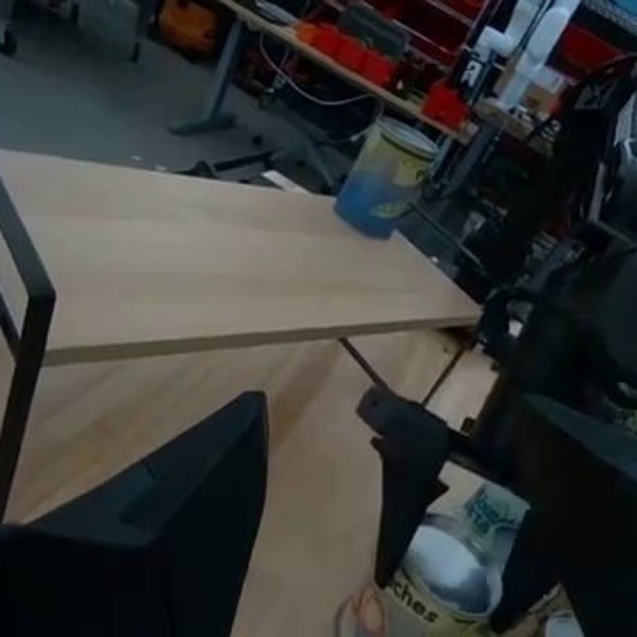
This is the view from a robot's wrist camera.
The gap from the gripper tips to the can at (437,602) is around 288 mm.
